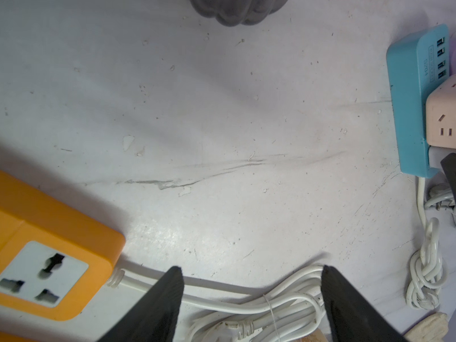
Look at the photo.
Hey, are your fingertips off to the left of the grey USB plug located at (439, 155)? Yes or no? Yes.
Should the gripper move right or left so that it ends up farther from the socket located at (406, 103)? Left.
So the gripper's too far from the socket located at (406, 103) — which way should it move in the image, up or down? Up.
